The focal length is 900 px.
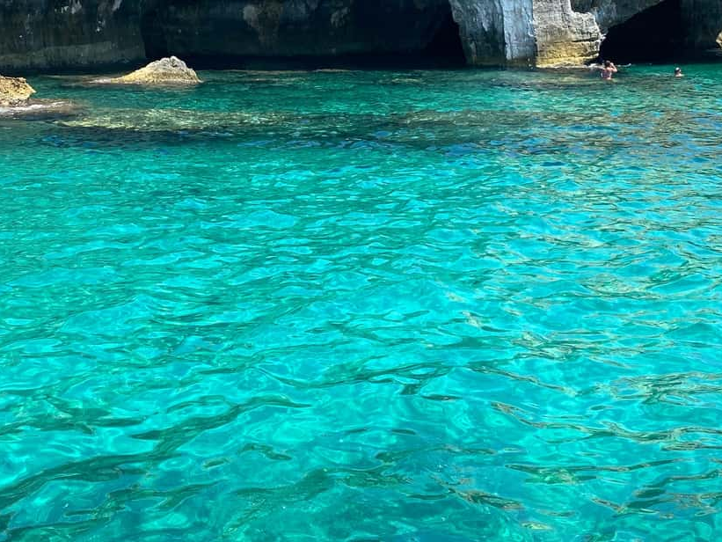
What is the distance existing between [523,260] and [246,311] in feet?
8.54

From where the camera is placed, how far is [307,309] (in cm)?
683

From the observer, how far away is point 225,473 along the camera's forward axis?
14.8 feet

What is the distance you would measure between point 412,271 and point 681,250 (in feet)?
8.02

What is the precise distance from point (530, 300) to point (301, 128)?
924 cm

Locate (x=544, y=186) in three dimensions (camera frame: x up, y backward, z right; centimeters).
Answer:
(100, -1070, 216)

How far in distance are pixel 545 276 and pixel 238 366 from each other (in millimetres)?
2903

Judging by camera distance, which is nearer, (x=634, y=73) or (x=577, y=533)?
(x=577, y=533)

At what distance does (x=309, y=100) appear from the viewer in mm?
19143

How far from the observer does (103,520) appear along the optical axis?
13.3ft

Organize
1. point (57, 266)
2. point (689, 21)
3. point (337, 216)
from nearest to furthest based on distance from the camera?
point (57, 266) < point (337, 216) < point (689, 21)

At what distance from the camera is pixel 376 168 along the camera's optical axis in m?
12.1

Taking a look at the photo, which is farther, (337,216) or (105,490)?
(337,216)

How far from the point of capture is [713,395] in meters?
5.39

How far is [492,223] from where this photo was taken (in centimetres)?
918

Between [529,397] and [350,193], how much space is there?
5714mm

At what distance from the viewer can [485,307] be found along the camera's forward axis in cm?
682

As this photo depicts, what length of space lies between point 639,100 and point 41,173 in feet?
36.9

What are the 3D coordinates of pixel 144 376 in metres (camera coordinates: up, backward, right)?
(-0.66, -5.63, -1.37)

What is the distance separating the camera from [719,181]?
425 inches

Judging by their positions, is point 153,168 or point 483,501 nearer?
point 483,501

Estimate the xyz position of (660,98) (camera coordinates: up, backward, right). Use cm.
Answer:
(331, -1759, 575)

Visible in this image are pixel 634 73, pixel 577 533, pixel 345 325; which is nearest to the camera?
pixel 577 533
